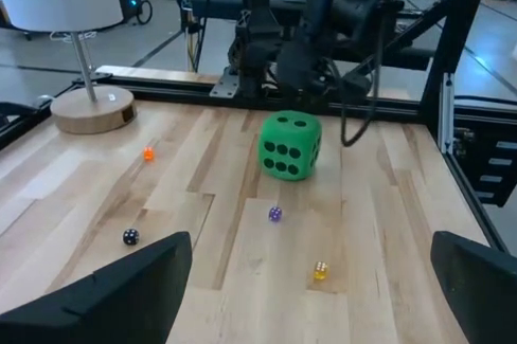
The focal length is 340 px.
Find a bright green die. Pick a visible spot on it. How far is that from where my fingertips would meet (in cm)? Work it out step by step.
Where the fingertips would meet: pixel (314, 243), depth ≈ 11.0 cm
Bright green die: pixel (290, 139), depth ≈ 47.7 cm
Ahead = object depth − fingertip depth = 47.7 − 11.0 = 36.7 cm
Right of the fingertips ≈ 0.1 cm
Down from the fingertips ≈ -8.1 cm
Straight-line distance = √(ahead² + right² + down²) = √(36.7² + 0.1² + (-8.1)²) = 37.6 cm
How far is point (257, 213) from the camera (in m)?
0.46
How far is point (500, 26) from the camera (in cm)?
516.1
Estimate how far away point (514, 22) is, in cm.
515.2
